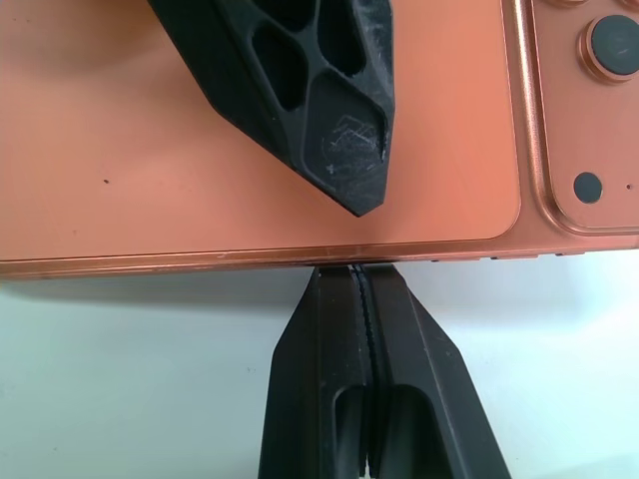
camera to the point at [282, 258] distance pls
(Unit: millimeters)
85 mm

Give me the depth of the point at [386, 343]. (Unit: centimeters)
6.3 cm

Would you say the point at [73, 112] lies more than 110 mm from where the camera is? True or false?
false

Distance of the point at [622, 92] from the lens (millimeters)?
100 mm

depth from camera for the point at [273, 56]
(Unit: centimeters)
5.5 cm

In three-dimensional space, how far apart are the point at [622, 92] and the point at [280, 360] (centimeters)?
10.9 cm

